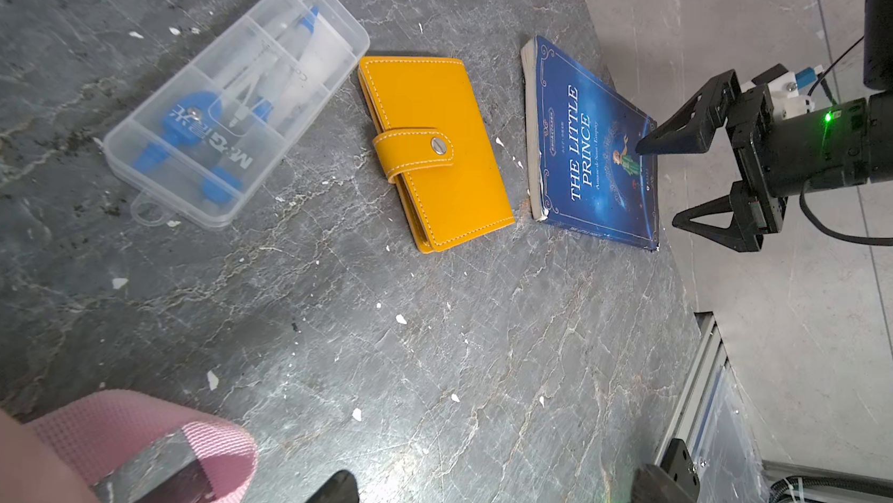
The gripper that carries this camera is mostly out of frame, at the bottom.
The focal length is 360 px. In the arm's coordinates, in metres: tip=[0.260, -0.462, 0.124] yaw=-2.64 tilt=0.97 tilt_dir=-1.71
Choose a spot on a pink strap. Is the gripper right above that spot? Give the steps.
Pink strap: at (107, 426)
Going straight down, the gripper lands at: (346, 449)
Error right in the image ~ -0.083 m
Error up in the image ~ 0.016 m
Image right, in the arm's axes = (cos(yaw), sin(yaw)) = (cos(-2.64), sin(-2.64)) = (-0.877, -0.481)
Image up, in the arm's axes = (-sin(yaw), cos(yaw)) = (0.481, -0.877)
Move = error right * image right + error up * image up = -0.083 * (-0.877, -0.481) + 0.016 * (0.481, -0.877) = (0.080, 0.026) m
Target = tip + move = (0.260, -0.462) + (0.080, 0.026) = (0.340, -0.436) m
Distance to move = sqrt(0.080**2 + 0.026**2) = 0.084 m
Lined up (within 0.02 m)? 0.084 >= 0.02, so no
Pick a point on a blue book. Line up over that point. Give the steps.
Blue book: at (592, 180)
Going straight down, the gripper lands at: (346, 449)
Error right in the image ~ 0.195 m
Error up in the image ~ 0.202 m
Image right, in the arm's axes = (cos(yaw), sin(yaw)) = (cos(-2.64), sin(-2.64)) = (-0.877, -0.481)
Image up, in the arm's axes = (-sin(yaw), cos(yaw)) = (0.481, -0.877)
Move = error right * image right + error up * image up = 0.195 * (-0.877, -0.481) + 0.202 * (0.481, -0.877) = (-0.074, -0.271) m
Target = tip + move = (0.260, -0.462) + (-0.074, -0.271) = (0.186, -0.733) m
Distance to move = sqrt((-0.074)**2 + (-0.271)**2) = 0.281 m
Already lined up (within 0.02 m)? 0.281 >= 0.02, so no
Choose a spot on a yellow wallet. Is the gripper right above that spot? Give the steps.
Yellow wallet: at (432, 144)
Going straight down, the gripper lands at: (346, 449)
Error right in the image ~ 0.023 m
Error up in the image ~ 0.154 m
Image right, in the arm's axes = (cos(yaw), sin(yaw)) = (cos(-2.64), sin(-2.64)) = (-0.877, -0.481)
Image up, in the arm's axes = (-sin(yaw), cos(yaw)) = (0.481, -0.877)
Move = error right * image right + error up * image up = 0.023 * (-0.877, -0.481) + 0.154 * (0.481, -0.877) = (0.054, -0.146) m
Target = tip + move = (0.260, -0.462) + (0.054, -0.146) = (0.314, -0.608) m
Distance to move = sqrt(0.054**2 + (-0.146)**2) = 0.156 m
Lined up (within 0.02 m)? 0.156 >= 0.02, so no
